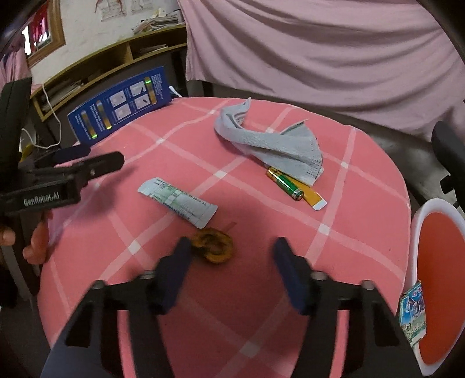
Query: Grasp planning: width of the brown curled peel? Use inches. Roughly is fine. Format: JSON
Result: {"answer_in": 1}
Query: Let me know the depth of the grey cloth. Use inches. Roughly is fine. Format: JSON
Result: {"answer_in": 6}
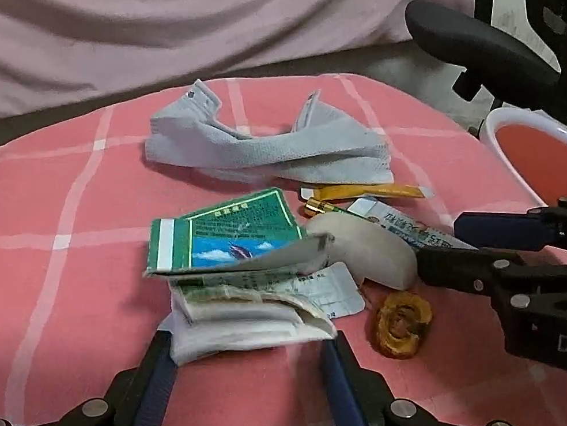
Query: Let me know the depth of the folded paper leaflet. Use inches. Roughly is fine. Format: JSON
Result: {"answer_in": 4}
